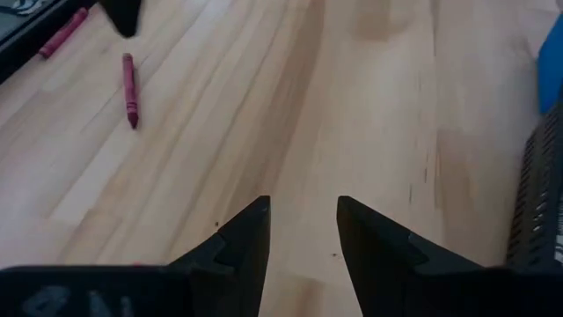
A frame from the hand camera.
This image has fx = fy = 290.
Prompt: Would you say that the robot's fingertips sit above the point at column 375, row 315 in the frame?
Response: yes

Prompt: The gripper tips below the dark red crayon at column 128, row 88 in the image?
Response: yes

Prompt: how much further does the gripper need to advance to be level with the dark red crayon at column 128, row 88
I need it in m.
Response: about 0.158 meters

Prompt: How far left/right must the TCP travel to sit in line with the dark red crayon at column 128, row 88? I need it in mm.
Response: left: 146 millimeters

